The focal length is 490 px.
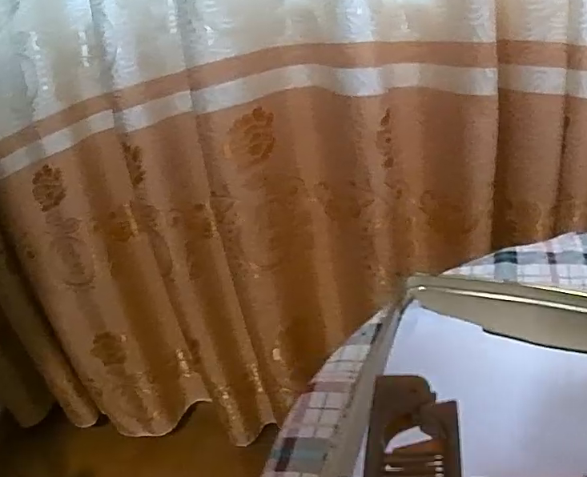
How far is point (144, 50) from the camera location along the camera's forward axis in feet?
2.11

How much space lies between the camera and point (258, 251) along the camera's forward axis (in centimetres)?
72.5

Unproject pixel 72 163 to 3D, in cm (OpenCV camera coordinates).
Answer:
(-38.1, -14.7, 78.0)

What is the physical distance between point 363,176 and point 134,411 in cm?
74.2

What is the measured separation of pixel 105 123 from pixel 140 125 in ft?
0.41

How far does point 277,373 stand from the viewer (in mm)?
819

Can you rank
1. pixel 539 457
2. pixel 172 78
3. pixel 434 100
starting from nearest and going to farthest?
1. pixel 539 457
2. pixel 434 100
3. pixel 172 78

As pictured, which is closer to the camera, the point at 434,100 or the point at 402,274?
the point at 434,100

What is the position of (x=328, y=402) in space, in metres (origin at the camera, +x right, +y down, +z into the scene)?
(0.020, 0.098, 0.282)

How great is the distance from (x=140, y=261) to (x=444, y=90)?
59.1 cm

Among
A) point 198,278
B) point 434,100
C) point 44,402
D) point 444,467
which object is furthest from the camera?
point 44,402

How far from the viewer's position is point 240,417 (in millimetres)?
920

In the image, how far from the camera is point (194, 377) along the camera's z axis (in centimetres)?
102.1

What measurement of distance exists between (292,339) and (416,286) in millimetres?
543

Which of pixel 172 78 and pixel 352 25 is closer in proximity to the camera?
pixel 352 25

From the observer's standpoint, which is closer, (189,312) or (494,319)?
(494,319)

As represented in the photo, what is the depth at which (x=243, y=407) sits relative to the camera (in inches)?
36.04

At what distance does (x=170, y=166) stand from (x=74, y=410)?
27.34 inches

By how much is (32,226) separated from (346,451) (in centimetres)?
80.4

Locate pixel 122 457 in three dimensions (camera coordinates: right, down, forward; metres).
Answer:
(-0.424, 0.474, 1.021)

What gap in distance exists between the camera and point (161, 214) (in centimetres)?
74.2

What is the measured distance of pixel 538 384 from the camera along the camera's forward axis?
0.831 feet

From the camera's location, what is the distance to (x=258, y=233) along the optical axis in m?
0.72
